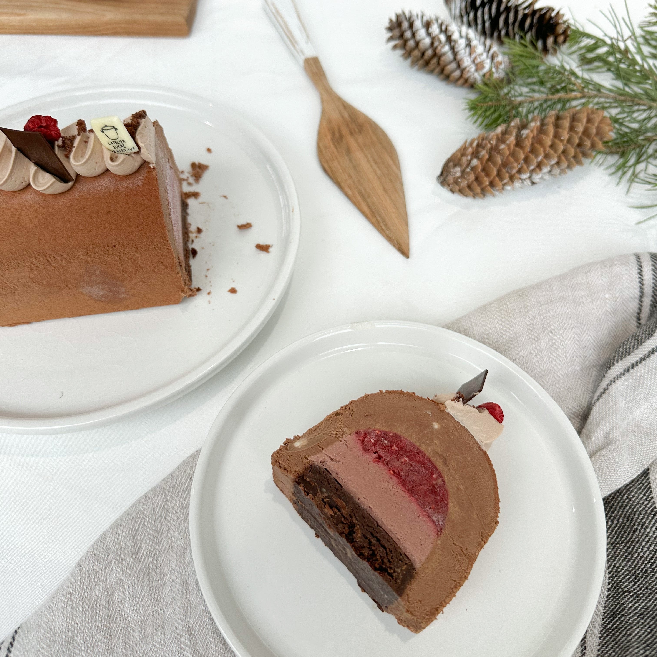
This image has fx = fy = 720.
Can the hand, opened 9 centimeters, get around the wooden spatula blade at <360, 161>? Yes.
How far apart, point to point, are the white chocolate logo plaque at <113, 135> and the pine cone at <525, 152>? Best guess: 18.6 centimeters.
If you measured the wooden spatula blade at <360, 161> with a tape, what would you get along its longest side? Approximately 11.6 centimeters.
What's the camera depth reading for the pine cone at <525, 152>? The camera is 33.7 centimeters from the pine cone at <525, 152>.
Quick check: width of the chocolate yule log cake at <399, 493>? I'd say 8.7 centimeters.
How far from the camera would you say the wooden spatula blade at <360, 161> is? I'd say 37.3 centimeters.
